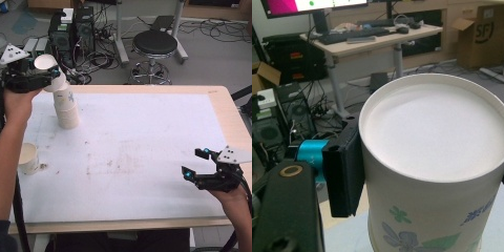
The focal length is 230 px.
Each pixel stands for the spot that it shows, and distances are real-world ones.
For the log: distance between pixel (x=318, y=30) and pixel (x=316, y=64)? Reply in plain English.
Approximately 3.6 feet.
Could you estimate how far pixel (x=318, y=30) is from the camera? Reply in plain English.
The camera is 5.1 feet from pixel (x=318, y=30).
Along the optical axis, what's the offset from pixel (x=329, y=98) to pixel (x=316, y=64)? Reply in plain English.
By about 1.1 feet.
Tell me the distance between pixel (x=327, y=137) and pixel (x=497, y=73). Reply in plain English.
The distance is about 6.2 feet.
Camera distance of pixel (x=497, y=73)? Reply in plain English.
Somewhere near 7.6 feet.
